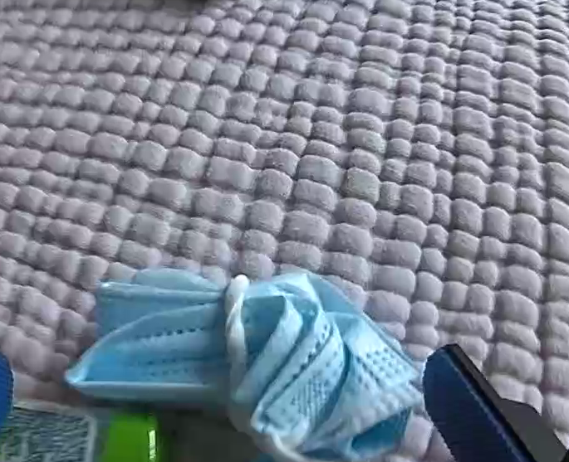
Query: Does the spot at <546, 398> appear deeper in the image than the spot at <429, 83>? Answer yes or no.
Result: No.
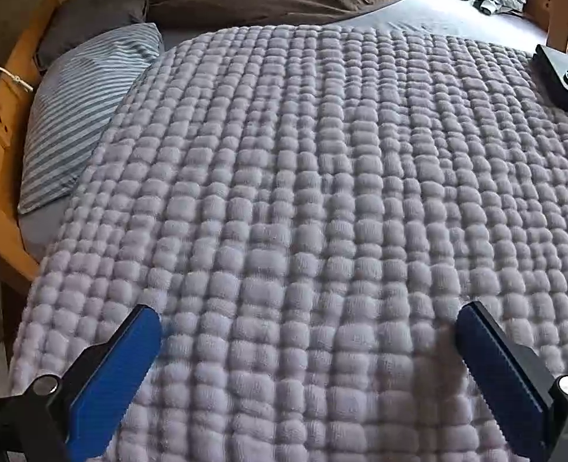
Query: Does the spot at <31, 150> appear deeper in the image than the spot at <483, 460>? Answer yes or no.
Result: Yes.
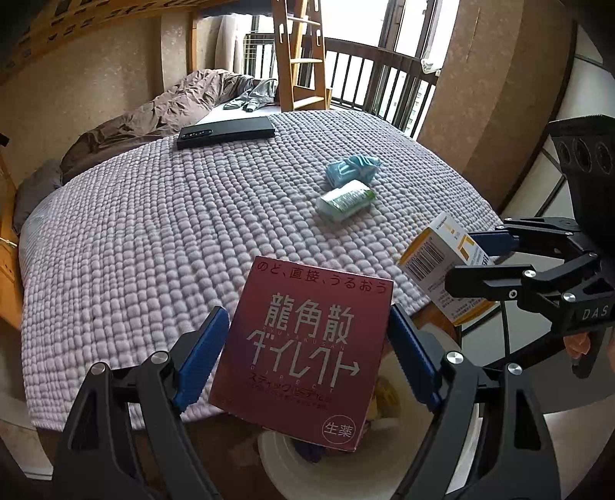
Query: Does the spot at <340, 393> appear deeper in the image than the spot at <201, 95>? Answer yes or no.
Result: No.
